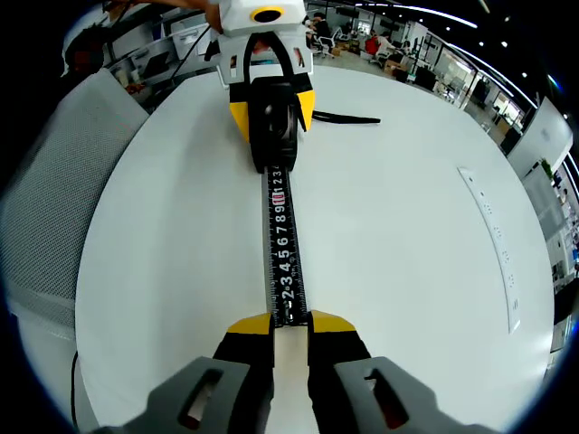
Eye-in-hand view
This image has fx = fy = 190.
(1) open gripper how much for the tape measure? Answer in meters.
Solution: 0.024 m
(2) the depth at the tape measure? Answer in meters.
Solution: 0.130 m
